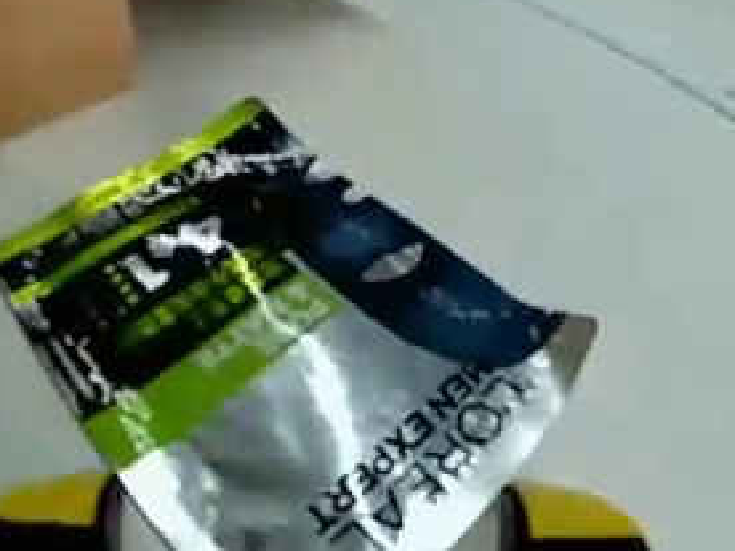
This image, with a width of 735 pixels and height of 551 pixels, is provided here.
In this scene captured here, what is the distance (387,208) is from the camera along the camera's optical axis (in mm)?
190

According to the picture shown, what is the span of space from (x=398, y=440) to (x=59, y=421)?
86 mm

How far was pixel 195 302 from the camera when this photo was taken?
155mm

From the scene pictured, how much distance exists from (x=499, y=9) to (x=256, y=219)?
0.26m

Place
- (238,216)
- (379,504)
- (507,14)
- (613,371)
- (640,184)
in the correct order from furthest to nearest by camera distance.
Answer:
(507,14) → (640,184) → (238,216) → (613,371) → (379,504)

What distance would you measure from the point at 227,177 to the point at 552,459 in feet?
0.46

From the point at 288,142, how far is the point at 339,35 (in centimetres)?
10.8

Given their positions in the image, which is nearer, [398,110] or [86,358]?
[86,358]

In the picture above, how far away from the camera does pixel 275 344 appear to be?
149 mm

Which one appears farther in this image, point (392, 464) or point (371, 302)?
point (371, 302)

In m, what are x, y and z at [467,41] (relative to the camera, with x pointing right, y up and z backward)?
(0.059, 0.130, -0.293)

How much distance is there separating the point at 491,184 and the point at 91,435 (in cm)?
16.1

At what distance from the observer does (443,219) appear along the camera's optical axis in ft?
0.63

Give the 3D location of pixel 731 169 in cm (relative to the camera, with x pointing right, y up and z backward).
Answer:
(19.0, 4.9, -24.3)

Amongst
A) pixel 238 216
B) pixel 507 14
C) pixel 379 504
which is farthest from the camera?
pixel 507 14

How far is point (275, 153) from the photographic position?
20.3cm

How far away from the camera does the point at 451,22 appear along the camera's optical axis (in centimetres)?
31.0

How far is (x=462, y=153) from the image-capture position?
0.720 ft

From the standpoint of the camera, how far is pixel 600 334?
0.545 ft

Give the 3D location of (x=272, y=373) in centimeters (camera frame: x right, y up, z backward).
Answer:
(-2.4, -2.6, -14.4)

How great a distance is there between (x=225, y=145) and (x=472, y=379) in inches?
4.93

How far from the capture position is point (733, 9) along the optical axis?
0.47 m

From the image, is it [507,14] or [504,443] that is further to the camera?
[507,14]
